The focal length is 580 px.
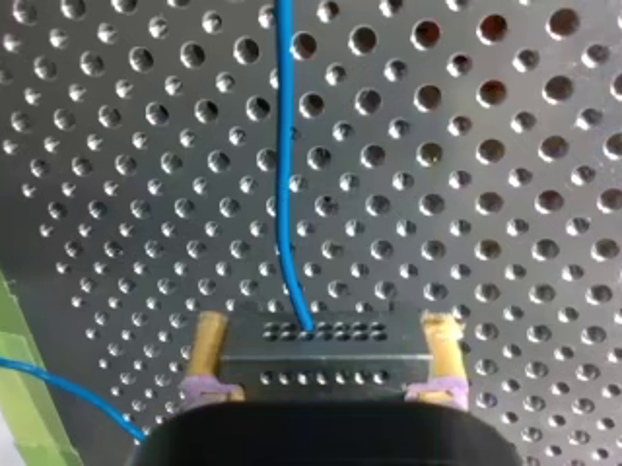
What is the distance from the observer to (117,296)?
276mm

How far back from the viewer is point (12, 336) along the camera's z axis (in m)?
0.309

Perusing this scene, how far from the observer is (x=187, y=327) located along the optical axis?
0.908ft

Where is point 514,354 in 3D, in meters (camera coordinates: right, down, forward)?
(0.085, 0.051, 0.244)

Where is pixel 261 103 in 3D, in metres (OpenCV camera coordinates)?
(-0.018, -0.048, 0.217)

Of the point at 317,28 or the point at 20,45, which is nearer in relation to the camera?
the point at 317,28

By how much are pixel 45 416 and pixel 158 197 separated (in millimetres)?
181

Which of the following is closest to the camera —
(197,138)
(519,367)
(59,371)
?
(197,138)

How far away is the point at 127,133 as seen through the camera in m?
0.229

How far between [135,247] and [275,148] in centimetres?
8.4

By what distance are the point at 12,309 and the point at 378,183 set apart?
0.659 ft

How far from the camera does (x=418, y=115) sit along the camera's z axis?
0.654 ft

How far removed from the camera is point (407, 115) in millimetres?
200

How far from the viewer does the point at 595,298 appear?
0.729 ft

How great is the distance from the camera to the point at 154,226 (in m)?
0.249

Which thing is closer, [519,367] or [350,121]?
[350,121]

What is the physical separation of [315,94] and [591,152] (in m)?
0.094

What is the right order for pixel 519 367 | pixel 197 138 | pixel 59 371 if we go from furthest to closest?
pixel 59 371 > pixel 519 367 > pixel 197 138

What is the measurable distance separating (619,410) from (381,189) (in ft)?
0.464

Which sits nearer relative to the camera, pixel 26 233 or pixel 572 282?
pixel 572 282

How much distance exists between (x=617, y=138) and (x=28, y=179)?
0.228m

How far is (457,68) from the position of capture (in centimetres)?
19.2

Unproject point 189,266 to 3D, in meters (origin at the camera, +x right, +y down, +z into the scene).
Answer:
(-0.053, 0.015, 0.257)
